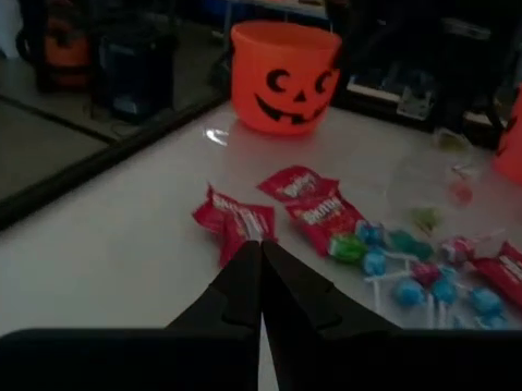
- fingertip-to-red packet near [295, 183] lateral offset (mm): right by 68
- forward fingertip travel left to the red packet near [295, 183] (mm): 316
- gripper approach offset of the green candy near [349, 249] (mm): 193
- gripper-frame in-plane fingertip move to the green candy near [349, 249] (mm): right by 98, down by 100
